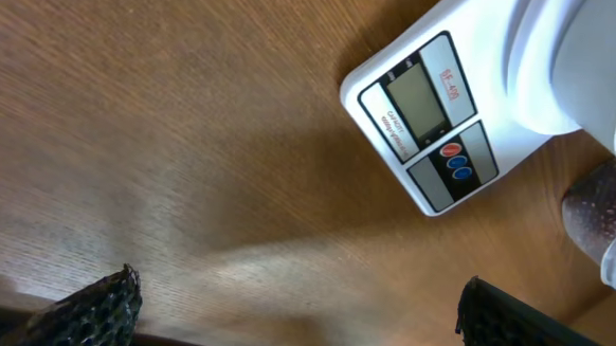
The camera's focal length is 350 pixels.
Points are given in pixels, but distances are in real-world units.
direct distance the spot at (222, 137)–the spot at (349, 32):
3 inches.
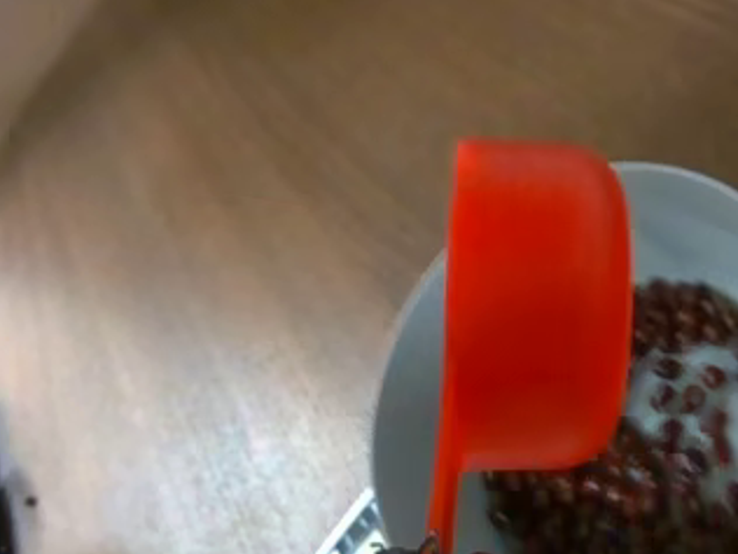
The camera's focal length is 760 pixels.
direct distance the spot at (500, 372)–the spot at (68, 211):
25 inches.
